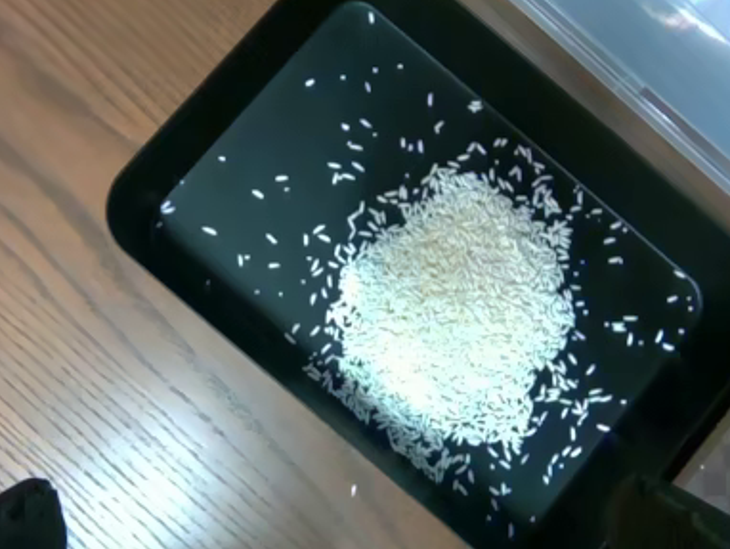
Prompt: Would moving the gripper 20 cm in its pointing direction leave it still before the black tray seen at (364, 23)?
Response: Yes.

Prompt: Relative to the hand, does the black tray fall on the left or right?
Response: Right.

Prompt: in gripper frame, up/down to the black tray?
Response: Up: 5.5 cm.

